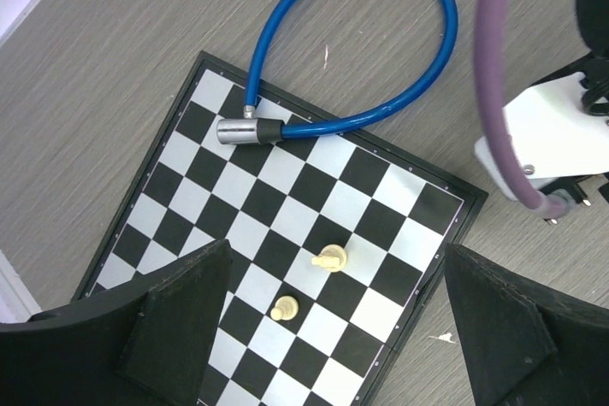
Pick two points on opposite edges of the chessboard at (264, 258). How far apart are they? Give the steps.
Real size ≈ 31.5 cm
Edges: (129, 189), (410, 332)
Size in the image = sqrt((410 - 129)^2 + (332 - 189)^2) = 315 px
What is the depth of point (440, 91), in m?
0.348
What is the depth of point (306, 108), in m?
0.352
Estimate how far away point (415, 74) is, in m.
0.355
